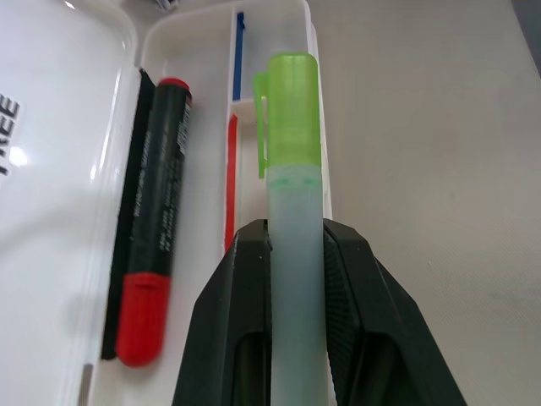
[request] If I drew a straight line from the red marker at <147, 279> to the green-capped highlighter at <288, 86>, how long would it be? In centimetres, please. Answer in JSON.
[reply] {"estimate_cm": 8.4}
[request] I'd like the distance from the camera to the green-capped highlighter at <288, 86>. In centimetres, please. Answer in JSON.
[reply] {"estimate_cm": 9.7}
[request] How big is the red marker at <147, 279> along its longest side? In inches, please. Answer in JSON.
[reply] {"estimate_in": 4.7}
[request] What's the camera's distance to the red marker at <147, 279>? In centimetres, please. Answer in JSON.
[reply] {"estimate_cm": 12.3}
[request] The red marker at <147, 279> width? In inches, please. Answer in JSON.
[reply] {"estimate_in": 0.6}
